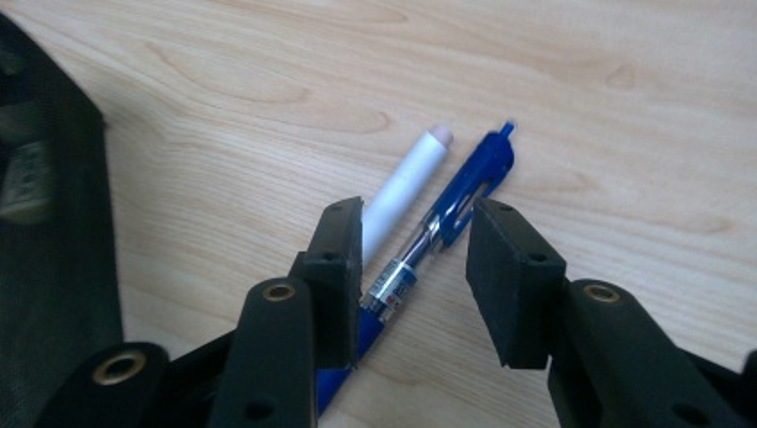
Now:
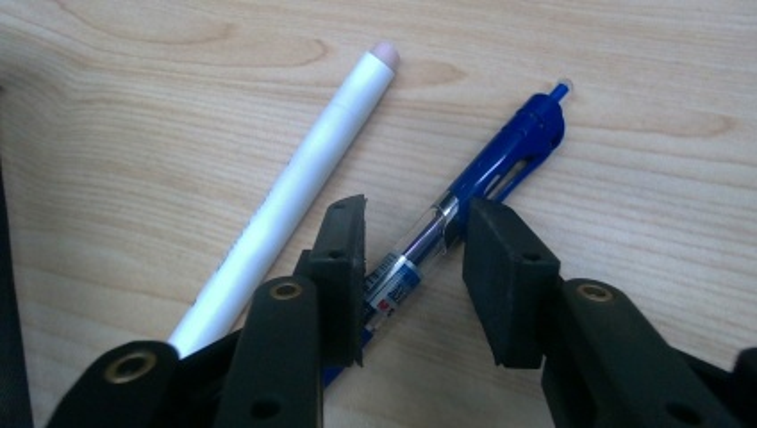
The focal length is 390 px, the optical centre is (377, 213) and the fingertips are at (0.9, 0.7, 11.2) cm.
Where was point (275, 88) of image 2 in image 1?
[343, 150]
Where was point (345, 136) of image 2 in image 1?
[405, 203]
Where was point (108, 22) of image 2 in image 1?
[201, 76]
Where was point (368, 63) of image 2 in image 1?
[428, 142]
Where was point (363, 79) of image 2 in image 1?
[423, 155]
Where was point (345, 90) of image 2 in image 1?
[408, 163]
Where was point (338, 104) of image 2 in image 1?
[402, 175]
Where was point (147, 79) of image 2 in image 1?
[233, 130]
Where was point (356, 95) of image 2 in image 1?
[417, 169]
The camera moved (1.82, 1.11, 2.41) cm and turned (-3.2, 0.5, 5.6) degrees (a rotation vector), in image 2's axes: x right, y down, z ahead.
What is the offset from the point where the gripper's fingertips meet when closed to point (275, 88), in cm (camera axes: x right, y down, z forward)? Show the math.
Match in image 1: (343, 150)
Lens distortion: small
With the camera's turn undone = (343, 150) rotated by (3.2, -0.5, -5.6) degrees = (332, 131)
Parallax in x = 332 - 275 = 57 px
Pixels from centre = 332 - 377 = -45 px
Depth = (focal length * move right - pixels from centre * move ahead) / parallax = (390 * 1.82 - (-45) * 2.41) / 57 = (709.8 - (-108.45)) / 57 = 818.25 / 57 = 14.4 cm
Right of the camera = (x - centre x) * depth / focal length = (275 - 377) * 14.4 / 390 = -3.8 cm
Down from the camera = (y - centre y) * depth / focal length = (88 - 213) * 14.4 / 390 = -4.6 cm
From the fingertips = (right, down, depth) - fingertips = (-3.8, -4.6, 14.4) - (0.9, 0.7, 11.2) = (-4.7, -5.3, 3.2) cm
Between the fingers? no
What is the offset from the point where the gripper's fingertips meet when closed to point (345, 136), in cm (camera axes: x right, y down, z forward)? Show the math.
Match in image 1: (405, 203)
Lens distortion: small
With the camera's turn undone = (405, 203) rotated by (3.2, -0.5, -5.6) degrees = (399, 179)
Parallax in x = 399 - 345 = 54 px
Pixels from centre = 399 - 377 = 22 px
Depth = (focal length * move right - pixels from centre * move ahead) / parallax = (390 * 1.82 - 22 * 2.41) / 54 = (709.8 - 53.02) / 54 = 656.78 / 54 = 12.2 cm
Right of the camera = (x - centre x) * depth / focal length = (345 - 377) * 12.2 / 390 = -1.0 cm
Down from the camera = (y - centre y) * depth / focal length = (136 - 213) * 12.2 / 390 = -2.4 cm
From the fingertips = (right, down, depth) - fingertips = (-1.0, -2.4, 12.2) - (0.9, 0.7, 11.2) = (-1.9, -3.1, 1.0) cm
Between the fingers? no
